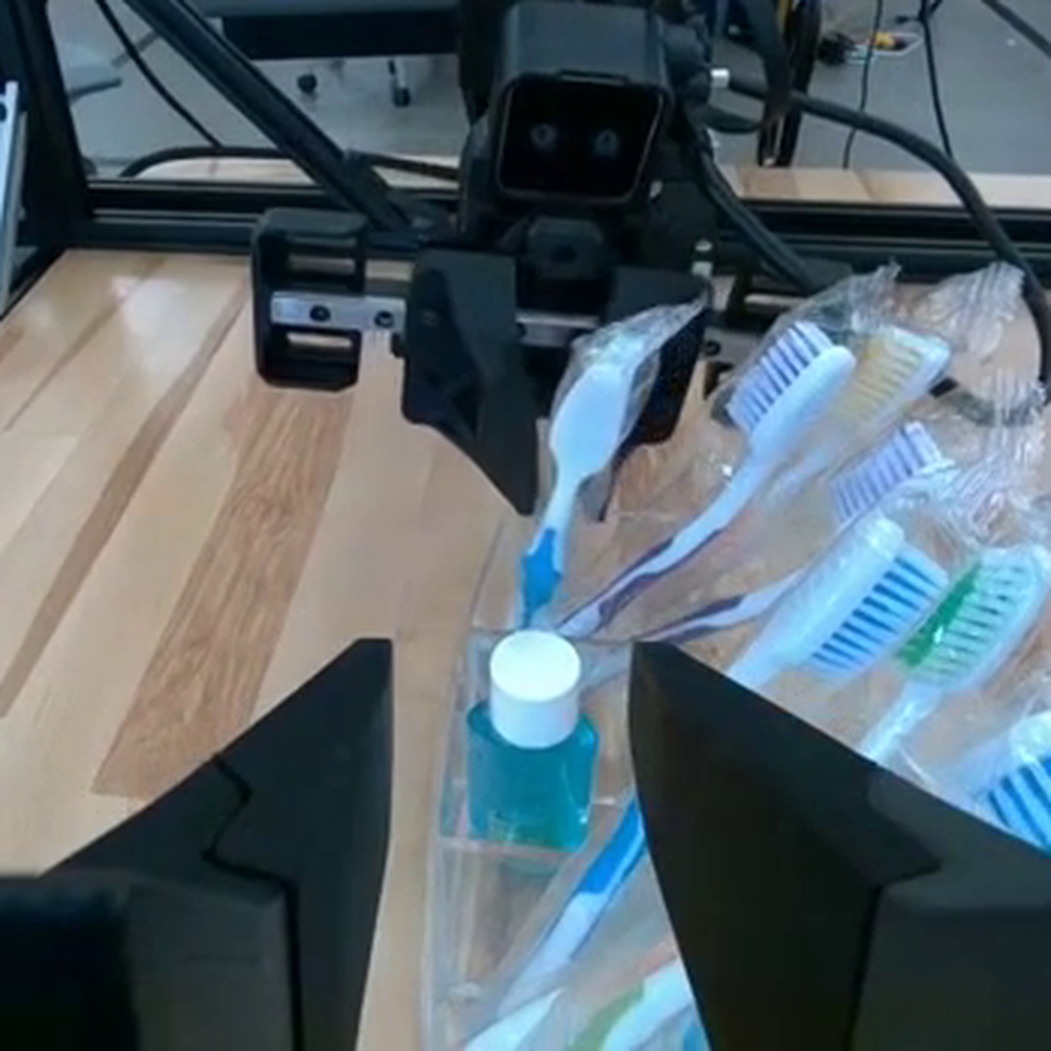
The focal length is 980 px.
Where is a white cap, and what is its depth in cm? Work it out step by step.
Pixel: (534, 658)
Edges: (534, 630), (534, 748)
Size in pixels = 748 - 630 = 118 px
Actual size ~ 2.9 cm
Depth = focal length * actual size / size in pixels = 980 * 2.9 / 118 = 24.1 cm
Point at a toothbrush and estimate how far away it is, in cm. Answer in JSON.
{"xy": [965, 645], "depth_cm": 16.4}
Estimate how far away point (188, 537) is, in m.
0.421
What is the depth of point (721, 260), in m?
0.315
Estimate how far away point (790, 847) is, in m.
0.067
